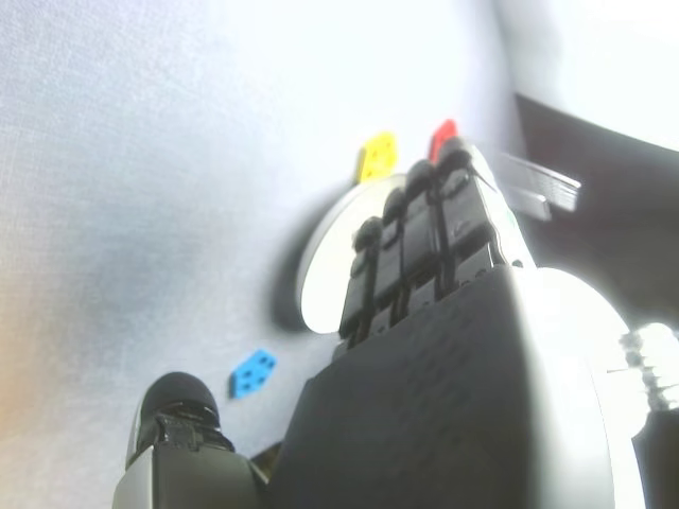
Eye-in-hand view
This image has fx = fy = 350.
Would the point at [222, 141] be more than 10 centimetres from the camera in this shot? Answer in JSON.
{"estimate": true}
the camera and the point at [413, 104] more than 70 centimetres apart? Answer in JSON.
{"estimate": false}
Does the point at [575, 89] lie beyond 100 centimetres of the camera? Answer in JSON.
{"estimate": false}
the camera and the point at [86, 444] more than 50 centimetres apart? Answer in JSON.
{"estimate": false}
